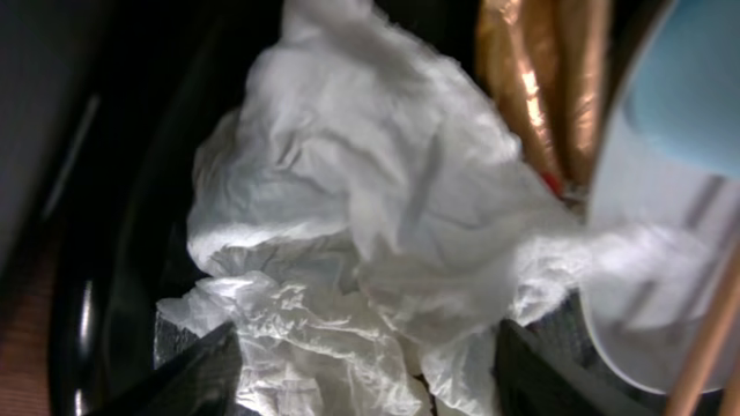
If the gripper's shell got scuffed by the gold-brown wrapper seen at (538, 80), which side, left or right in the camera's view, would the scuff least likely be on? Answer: Left.
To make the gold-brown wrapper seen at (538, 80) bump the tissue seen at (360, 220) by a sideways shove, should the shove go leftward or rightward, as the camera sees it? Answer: Leftward.
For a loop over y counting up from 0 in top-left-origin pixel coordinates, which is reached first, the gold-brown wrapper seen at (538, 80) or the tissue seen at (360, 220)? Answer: The gold-brown wrapper.
